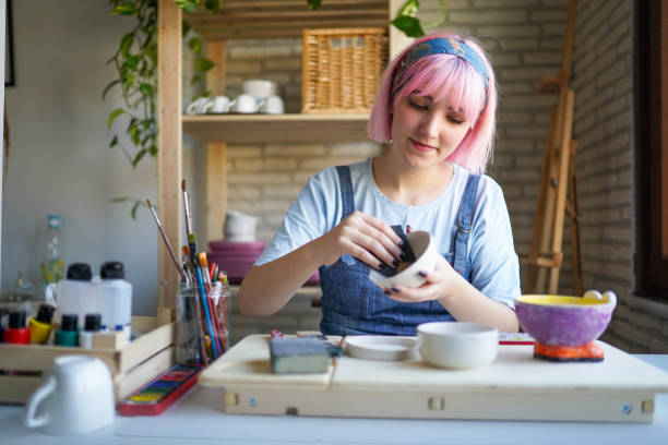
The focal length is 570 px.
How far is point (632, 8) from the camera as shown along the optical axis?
2070 millimetres

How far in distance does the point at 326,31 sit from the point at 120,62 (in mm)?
1054

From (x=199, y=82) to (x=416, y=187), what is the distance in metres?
1.73

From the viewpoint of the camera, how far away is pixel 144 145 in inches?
101

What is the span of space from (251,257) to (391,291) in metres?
1.42

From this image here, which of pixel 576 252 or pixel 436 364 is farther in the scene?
pixel 576 252

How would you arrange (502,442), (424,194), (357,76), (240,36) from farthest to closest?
(240,36) > (357,76) > (424,194) > (502,442)

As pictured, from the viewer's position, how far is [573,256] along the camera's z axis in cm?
246

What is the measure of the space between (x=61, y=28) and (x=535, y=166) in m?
2.36

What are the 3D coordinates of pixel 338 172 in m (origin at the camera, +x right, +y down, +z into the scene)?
(0.01, -0.12, 1.44)

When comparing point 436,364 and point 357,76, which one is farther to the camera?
point 357,76

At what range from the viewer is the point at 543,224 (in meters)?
2.51

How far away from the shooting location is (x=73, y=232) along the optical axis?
8.80 feet

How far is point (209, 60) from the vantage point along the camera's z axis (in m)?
2.54

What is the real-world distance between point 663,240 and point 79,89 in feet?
8.16

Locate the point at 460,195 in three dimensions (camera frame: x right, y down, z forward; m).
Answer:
(0.31, -0.07, 1.40)

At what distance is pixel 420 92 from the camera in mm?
1219

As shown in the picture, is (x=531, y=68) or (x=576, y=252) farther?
(x=531, y=68)

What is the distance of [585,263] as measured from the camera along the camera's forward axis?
2.68m

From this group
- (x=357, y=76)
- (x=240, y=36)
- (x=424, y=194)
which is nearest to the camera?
(x=424, y=194)

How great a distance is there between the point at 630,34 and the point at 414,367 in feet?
6.12

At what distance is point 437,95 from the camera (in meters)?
1.21

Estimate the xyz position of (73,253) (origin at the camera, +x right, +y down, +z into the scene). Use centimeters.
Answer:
(-122, 15, 269)
